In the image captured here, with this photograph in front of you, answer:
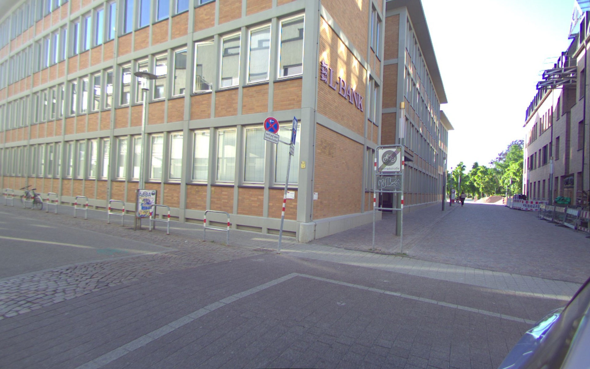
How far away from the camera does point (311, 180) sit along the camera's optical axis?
894 centimetres

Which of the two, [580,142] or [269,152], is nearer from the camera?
[269,152]

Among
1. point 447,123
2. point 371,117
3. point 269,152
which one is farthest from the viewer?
point 447,123

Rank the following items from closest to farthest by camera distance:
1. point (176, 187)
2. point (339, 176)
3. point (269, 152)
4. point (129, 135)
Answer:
point (269, 152) → point (339, 176) → point (176, 187) → point (129, 135)

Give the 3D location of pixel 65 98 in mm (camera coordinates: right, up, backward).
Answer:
(-12395, 4379, -16793)

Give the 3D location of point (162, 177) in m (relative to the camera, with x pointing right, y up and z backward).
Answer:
(-5.10, 0.13, -12.13)

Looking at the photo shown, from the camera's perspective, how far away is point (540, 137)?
3882 centimetres

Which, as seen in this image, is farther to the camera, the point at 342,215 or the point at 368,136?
the point at 368,136

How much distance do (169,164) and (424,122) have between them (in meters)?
24.0

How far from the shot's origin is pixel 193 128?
37.2 feet

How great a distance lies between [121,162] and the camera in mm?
13999

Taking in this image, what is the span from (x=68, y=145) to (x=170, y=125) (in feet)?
29.3

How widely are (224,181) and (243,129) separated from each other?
1.86m

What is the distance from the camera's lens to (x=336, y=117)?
35.0 feet

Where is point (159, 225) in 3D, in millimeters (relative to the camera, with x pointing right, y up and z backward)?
(-4582, -1500, -10599)

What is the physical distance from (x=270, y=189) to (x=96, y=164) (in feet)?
33.7

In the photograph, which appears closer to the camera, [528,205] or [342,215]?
[342,215]

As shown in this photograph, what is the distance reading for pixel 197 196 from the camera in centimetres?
1115

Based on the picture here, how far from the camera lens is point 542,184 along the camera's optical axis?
37.5 metres

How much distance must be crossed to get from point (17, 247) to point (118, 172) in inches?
338

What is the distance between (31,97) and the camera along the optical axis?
64.1 ft

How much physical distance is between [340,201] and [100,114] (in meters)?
12.3

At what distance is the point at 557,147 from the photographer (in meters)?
30.8
